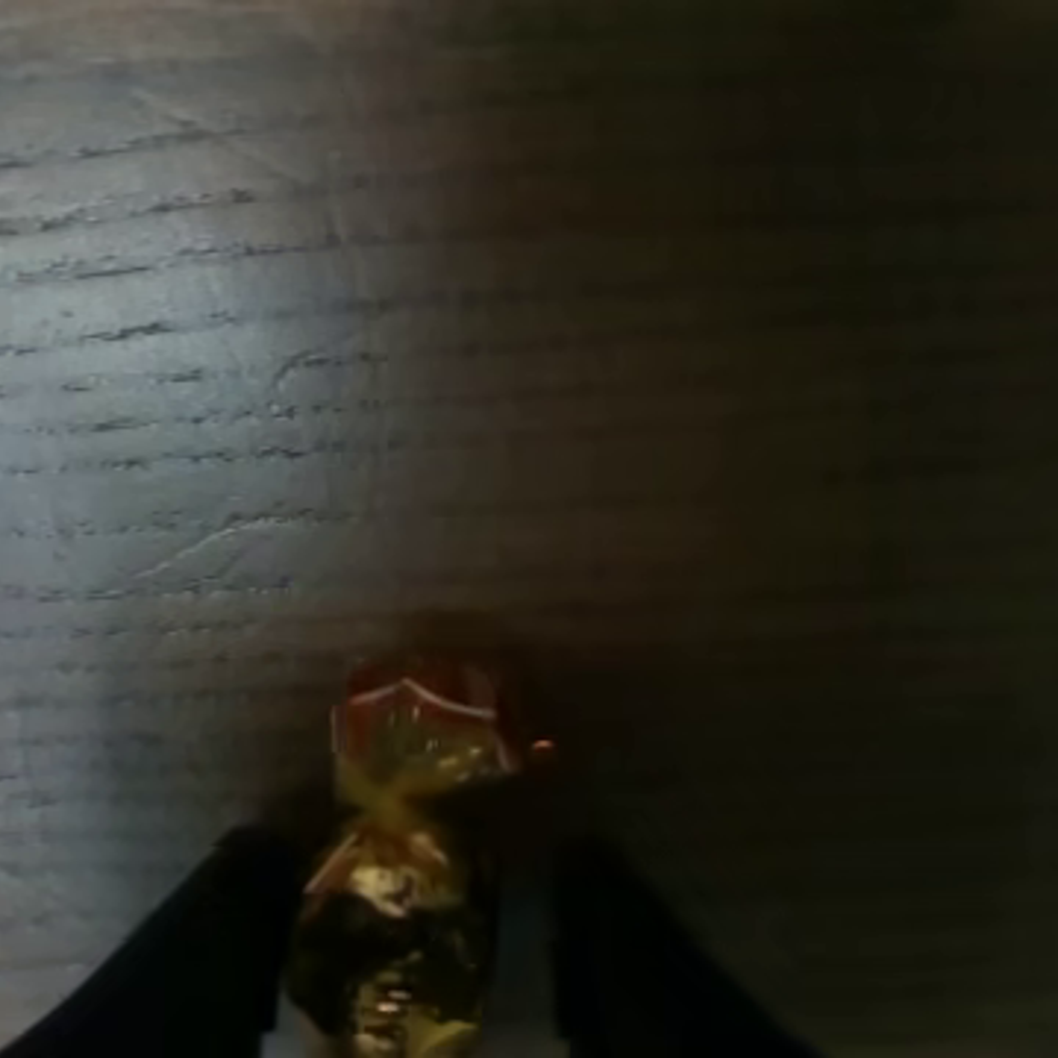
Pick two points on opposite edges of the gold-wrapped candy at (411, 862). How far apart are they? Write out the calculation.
Physical span ≈ 1.5 cm
Edge pixels: (333, 849), (493, 876)
Span in pixels = √((493 − 333)² + (876 − 849)²) = 162 px
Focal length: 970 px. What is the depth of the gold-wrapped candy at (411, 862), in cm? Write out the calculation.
Distance from the camera = focal length × physical span ÷ span in pixels = 970 × 1.5 ÷ 162 = 9.0 cm
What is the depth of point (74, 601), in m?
0.092
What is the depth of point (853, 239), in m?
0.086
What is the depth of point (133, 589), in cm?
9.2
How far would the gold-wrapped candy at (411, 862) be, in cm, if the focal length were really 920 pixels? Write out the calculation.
Distance from the camera = focal length × physical span ÷ span in pixels = 920 × 1.5 ÷ 162 = 8.5 cm
